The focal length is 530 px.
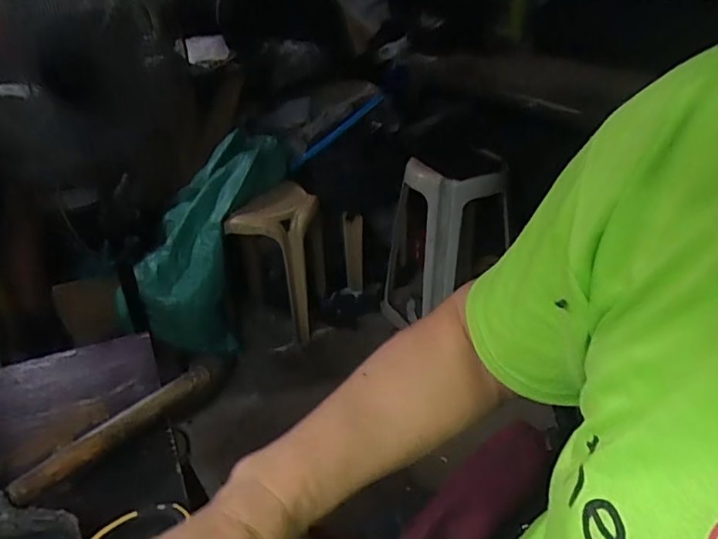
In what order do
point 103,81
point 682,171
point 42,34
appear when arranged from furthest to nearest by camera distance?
point 103,81 → point 42,34 → point 682,171

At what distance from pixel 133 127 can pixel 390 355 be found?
128.5 centimetres

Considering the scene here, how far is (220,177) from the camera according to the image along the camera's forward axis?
1.599m

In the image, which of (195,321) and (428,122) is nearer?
(195,321)

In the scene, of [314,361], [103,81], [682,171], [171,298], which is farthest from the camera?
[314,361]

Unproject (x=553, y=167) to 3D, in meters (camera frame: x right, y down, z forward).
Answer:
(0.523, -0.275, 1.428)

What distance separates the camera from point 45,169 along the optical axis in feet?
4.648

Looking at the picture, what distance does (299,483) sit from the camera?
307 millimetres

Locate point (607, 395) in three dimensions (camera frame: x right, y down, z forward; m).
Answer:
(0.101, 0.051, 0.216)

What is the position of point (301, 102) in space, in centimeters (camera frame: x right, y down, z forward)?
(-20.7, -60.0, 191.1)

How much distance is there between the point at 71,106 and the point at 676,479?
1.459 metres

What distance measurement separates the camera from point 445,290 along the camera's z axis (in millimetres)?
1543

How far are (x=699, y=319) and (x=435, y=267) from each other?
1301 mm

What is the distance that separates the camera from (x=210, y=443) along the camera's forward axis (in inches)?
59.62

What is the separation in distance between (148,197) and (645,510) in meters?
1.640

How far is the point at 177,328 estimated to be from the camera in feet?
5.000

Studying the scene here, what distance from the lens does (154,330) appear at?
1504 millimetres

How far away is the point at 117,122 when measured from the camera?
137.7cm

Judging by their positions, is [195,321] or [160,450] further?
[195,321]

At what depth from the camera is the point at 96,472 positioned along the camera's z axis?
0.398 meters

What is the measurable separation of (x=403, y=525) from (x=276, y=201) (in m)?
1.101

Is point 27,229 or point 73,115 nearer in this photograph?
point 73,115

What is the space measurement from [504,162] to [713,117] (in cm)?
122.9
